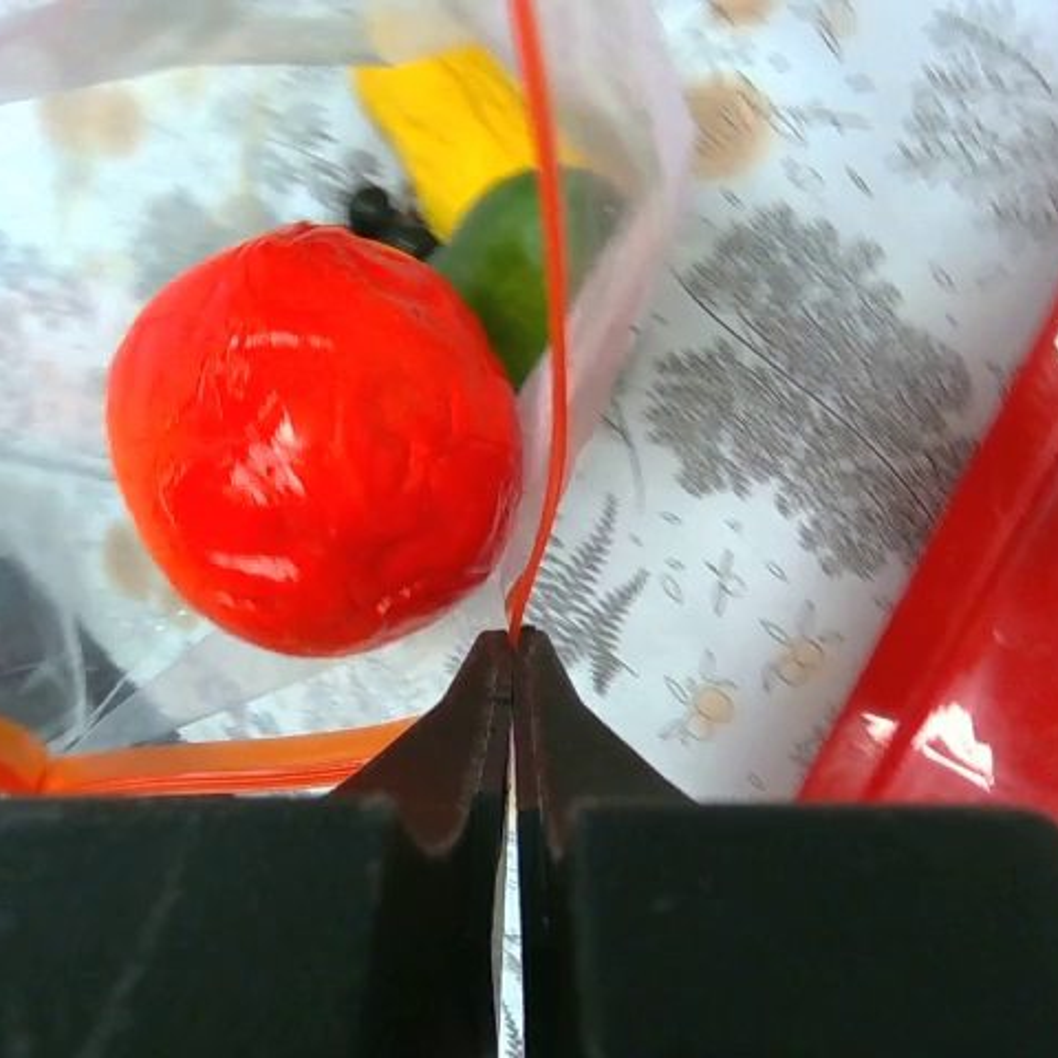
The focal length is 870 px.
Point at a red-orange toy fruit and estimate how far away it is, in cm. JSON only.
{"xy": [314, 417], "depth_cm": 12.8}
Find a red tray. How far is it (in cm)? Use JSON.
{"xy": [1048, 666], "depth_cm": 23.3}
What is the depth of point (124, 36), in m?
0.371
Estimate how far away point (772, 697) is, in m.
0.277
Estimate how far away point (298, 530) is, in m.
0.131
